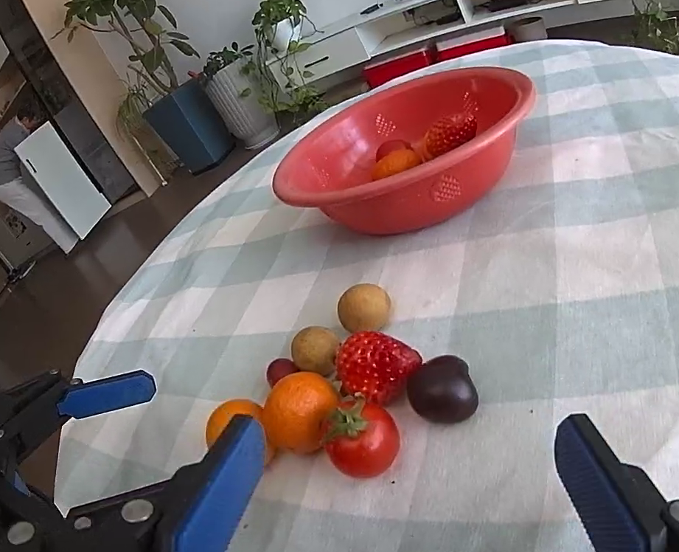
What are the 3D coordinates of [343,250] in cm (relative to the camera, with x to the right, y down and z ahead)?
(0.2, -1.8, 32.2)

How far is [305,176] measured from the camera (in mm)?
345

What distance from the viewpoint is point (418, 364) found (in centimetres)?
18.9

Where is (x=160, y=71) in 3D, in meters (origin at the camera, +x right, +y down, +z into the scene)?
(-1.162, -1.279, 2.486)

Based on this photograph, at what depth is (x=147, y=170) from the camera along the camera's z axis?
9.950ft

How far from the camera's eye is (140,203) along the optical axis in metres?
3.12

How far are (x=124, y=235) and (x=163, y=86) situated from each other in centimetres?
96.4

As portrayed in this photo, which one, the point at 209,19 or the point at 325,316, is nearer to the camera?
the point at 325,316

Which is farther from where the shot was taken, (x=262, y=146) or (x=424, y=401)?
(x=262, y=146)

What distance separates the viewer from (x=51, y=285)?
10.005 feet

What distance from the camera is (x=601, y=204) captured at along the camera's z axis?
0.23 m

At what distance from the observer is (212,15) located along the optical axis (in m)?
2.26

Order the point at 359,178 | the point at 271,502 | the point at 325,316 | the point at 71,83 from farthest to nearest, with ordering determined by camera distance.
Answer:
the point at 71,83, the point at 359,178, the point at 325,316, the point at 271,502

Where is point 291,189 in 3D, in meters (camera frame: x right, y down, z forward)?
(-0.032, -0.057, 0.294)

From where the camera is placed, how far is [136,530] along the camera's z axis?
6.7 cm

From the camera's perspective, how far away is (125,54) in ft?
8.75

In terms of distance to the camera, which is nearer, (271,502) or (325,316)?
(271,502)

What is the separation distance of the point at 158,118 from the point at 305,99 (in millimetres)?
972

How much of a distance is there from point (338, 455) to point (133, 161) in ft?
10.79

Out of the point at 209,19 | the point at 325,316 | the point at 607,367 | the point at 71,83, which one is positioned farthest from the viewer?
the point at 71,83

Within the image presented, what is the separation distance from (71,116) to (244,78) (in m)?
1.73

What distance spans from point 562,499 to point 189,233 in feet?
1.55

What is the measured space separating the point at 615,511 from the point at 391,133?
0.37 metres
